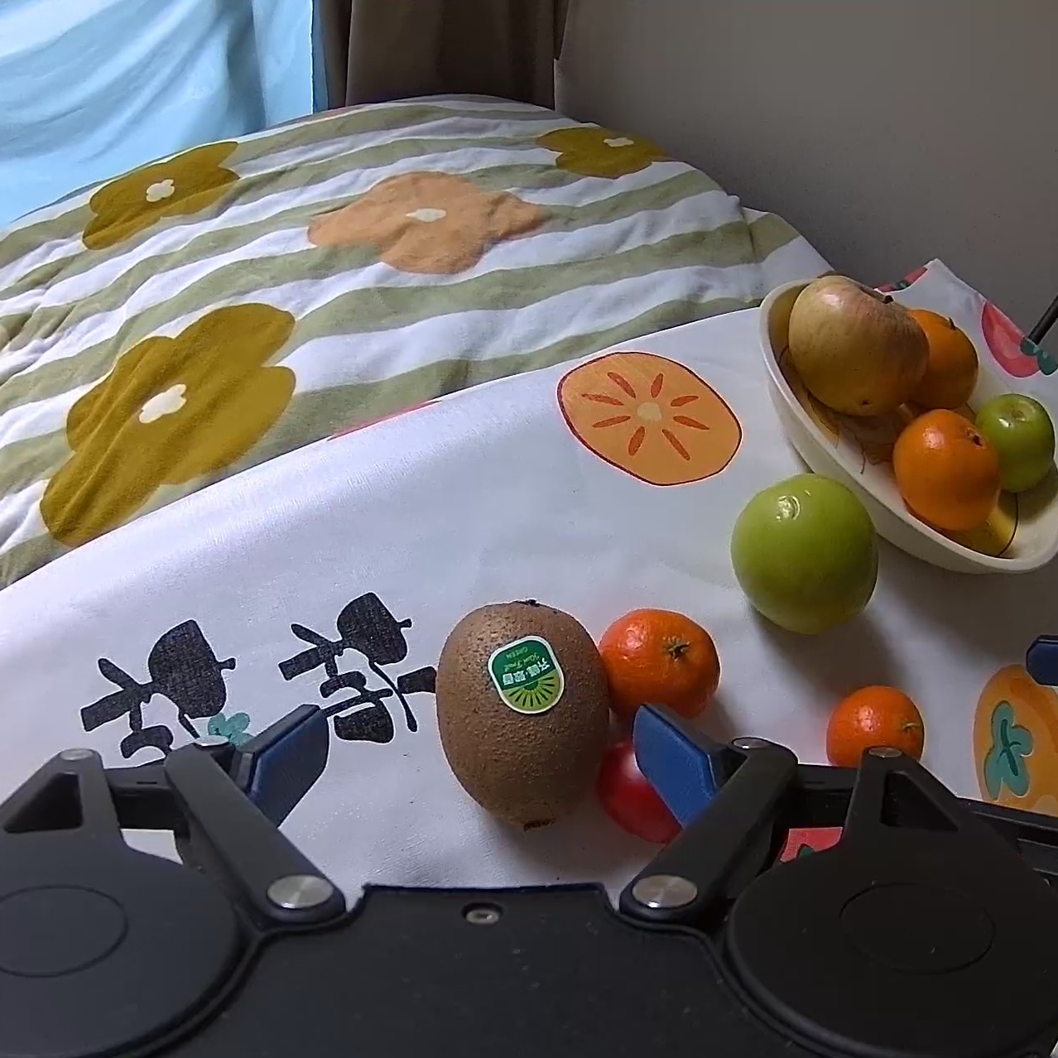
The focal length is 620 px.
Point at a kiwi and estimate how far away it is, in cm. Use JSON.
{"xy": [522, 711], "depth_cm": 15.7}
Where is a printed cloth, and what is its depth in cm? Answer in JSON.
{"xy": [493, 514], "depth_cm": 23.2}
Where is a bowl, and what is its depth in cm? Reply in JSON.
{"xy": [907, 539], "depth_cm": 20.7}
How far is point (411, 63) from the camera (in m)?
0.975
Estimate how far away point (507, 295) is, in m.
0.601
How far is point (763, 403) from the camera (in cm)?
27.4
